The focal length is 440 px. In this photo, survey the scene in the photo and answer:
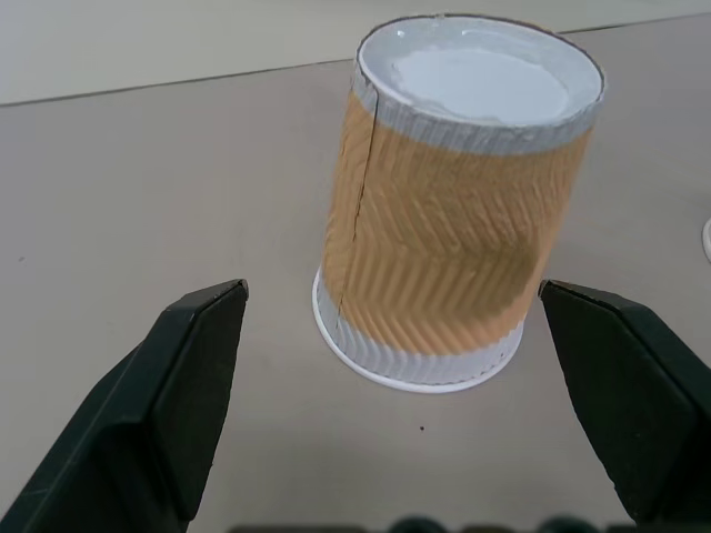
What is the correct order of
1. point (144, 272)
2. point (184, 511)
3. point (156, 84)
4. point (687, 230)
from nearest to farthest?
point (184, 511) < point (144, 272) < point (687, 230) < point (156, 84)

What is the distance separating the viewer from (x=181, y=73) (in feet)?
0.80

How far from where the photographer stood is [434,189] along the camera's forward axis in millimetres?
91

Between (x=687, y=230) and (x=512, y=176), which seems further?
(x=687, y=230)

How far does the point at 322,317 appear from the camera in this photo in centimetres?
14.4

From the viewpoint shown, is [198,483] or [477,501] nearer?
[198,483]

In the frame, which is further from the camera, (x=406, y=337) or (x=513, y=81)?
(x=406, y=337)

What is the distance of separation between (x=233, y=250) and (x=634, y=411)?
12.9cm

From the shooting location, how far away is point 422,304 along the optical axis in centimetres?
11.3

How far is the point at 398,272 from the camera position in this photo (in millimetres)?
108

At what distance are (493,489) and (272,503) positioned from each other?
53mm

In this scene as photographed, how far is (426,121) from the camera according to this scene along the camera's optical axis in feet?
0.27

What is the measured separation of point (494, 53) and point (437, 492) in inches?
4.18

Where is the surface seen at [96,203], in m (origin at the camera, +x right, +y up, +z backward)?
(-0.103, 0.026, -0.171)

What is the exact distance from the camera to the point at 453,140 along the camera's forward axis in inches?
3.26

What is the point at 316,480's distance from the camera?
105 mm

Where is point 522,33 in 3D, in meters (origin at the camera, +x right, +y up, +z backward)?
(0.040, 0.057, -0.105)

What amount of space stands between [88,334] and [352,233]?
87 millimetres

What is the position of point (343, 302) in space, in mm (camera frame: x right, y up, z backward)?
(-4, -10, -127)

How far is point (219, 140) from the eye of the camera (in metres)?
0.20

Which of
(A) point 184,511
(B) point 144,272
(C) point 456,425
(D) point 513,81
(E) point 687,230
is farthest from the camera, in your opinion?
(E) point 687,230

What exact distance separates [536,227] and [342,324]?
0.198ft

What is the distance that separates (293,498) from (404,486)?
2.7 cm
